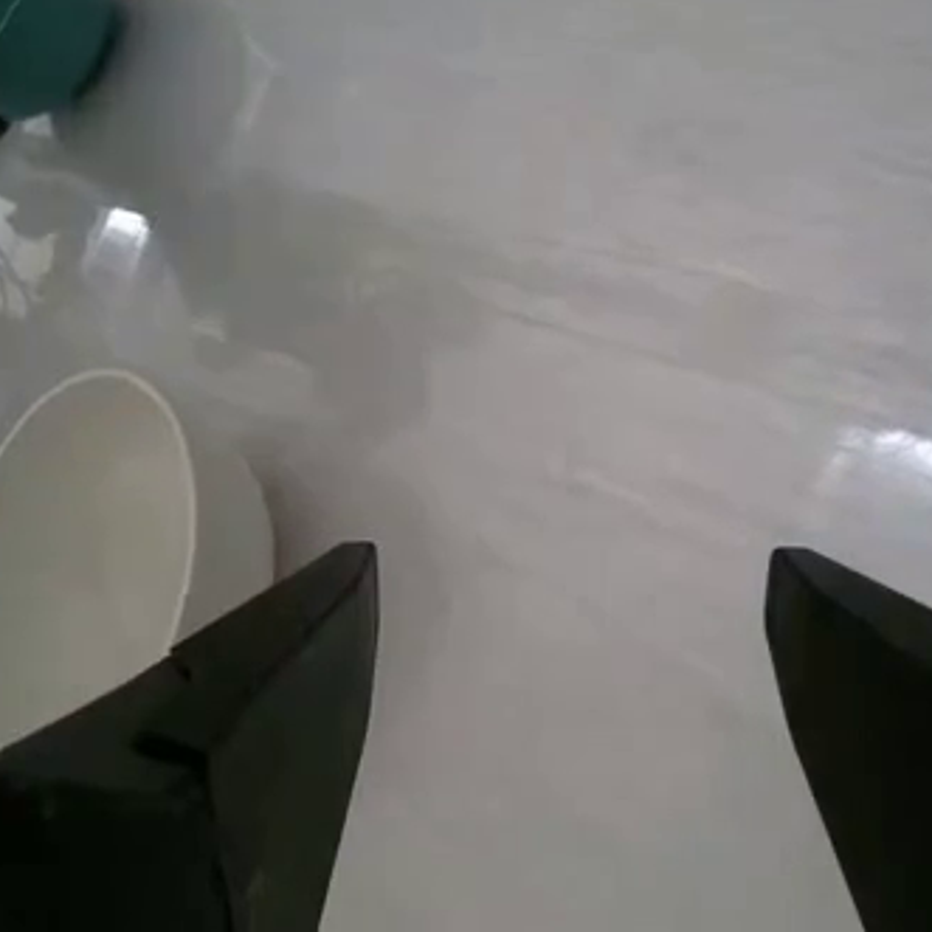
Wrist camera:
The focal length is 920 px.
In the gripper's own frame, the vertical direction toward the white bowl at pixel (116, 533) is down.
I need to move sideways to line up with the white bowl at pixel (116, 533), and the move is 17.1 cm left.
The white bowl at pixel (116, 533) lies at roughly 39.2 cm from the camera.
